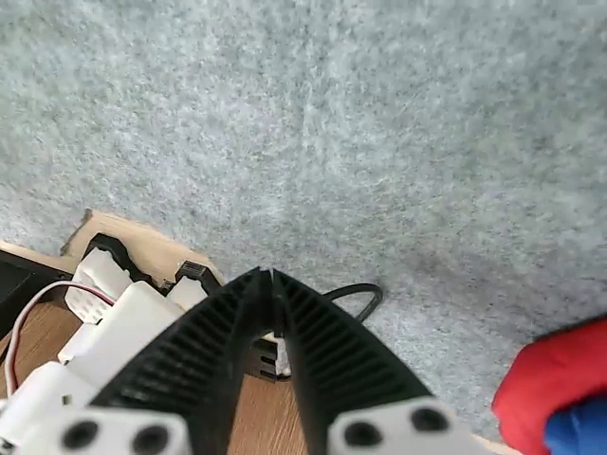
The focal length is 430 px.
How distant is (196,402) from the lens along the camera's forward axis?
3.36 inches

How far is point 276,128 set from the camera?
0.151 meters

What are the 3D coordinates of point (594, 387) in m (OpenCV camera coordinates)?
(0.102, 0.057, 0.147)

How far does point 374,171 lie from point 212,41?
6.8 centimetres

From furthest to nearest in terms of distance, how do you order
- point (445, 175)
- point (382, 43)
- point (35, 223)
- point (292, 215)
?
point (35, 223) > point (292, 215) > point (445, 175) > point (382, 43)

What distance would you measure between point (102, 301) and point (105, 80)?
0.425 ft

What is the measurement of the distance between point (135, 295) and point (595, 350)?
0.191 meters

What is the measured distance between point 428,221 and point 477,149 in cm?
3.3

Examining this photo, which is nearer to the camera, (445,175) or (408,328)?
(445,175)

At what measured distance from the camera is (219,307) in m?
0.112

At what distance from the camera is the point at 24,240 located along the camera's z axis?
264 mm

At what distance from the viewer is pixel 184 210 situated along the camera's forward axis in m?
0.195

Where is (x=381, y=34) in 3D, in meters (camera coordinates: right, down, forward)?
(0.023, -0.052, 0.120)

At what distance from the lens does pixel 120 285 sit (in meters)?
0.236

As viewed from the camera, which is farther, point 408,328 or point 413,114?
point 408,328

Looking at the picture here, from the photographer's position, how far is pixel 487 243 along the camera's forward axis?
153 mm

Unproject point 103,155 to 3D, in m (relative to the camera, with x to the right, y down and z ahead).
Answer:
(-0.085, -0.029, 0.190)

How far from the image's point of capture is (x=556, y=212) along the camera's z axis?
13.8cm

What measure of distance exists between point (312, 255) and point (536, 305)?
0.292 feet

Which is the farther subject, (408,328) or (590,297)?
(408,328)

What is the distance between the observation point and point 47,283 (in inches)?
11.25

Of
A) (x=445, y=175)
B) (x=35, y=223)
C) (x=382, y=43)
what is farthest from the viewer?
(x=35, y=223)

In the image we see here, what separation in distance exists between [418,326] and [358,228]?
0.060 metres
